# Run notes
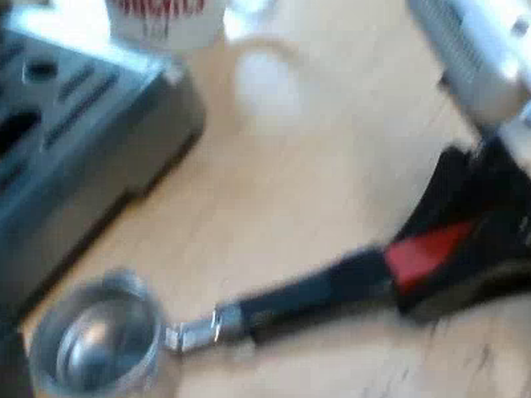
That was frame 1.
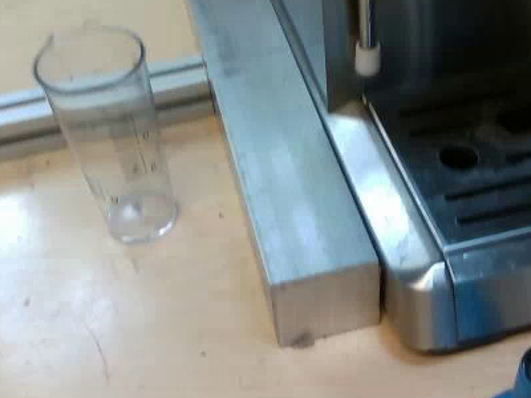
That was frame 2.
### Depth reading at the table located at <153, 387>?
Depth: 15.2 inches.

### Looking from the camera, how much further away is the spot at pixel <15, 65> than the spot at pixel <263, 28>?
Approximately 3.4 inches.

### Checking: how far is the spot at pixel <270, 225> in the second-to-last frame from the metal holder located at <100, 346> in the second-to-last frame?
It's about 4.8 inches.

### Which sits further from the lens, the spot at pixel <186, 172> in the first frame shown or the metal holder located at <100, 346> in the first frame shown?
That would be the spot at pixel <186, 172> in the first frame shown.

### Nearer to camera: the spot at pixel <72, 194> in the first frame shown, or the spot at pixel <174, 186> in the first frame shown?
The spot at pixel <72, 194> in the first frame shown is the nearer one.

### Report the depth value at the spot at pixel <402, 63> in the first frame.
That's 21.2 inches.

